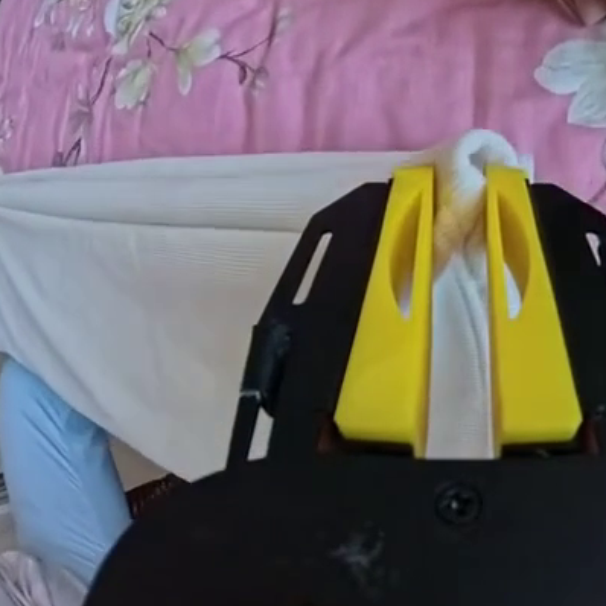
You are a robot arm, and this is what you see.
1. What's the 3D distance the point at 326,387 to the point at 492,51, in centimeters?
21.0 centimeters
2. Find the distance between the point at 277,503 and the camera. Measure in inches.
2.3 inches
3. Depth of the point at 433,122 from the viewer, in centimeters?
21.1 centimeters
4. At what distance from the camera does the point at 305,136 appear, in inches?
10.1 inches
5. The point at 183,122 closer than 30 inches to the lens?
yes
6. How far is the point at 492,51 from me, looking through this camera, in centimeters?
18.6 centimeters
